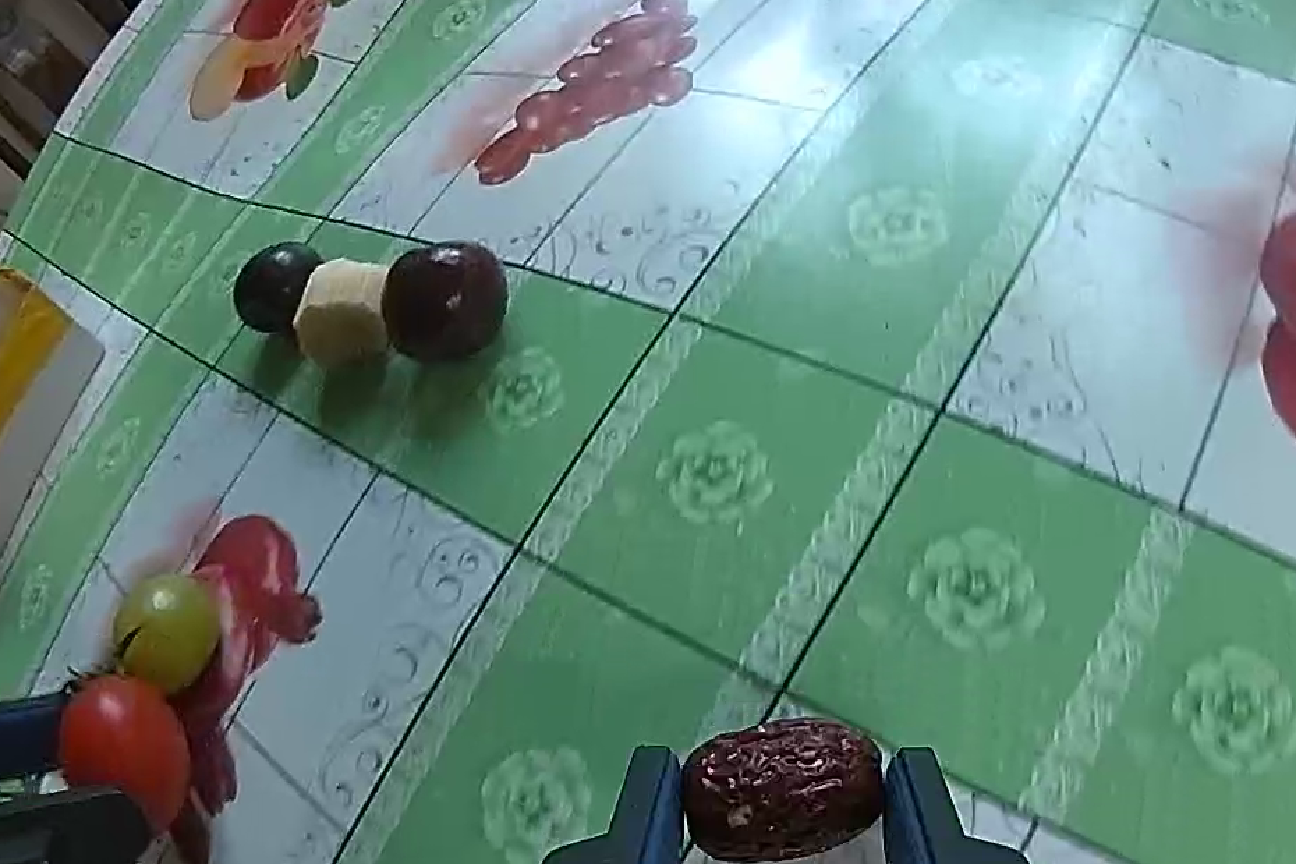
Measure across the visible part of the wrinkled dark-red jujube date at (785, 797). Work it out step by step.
Physical size ≈ 2.0 cm
Opposite edges: (774, 720), (794, 858)
Apparent size = √((794 − 774)² + (858 − 720)²) = 139 px
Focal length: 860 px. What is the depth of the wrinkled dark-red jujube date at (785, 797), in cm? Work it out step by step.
Distance = focal length × physical size ÷ apparent size = 860 × 2.0 ÷ 139 = 12.4 cm
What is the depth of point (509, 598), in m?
0.163
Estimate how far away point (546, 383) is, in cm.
17.9
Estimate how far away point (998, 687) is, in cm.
13.6
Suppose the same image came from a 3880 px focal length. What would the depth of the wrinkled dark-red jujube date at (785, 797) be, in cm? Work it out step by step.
Distance = focal length × physical size ÷ apparent size = 3880 × 2.0 ÷ 139 = 55.8 cm
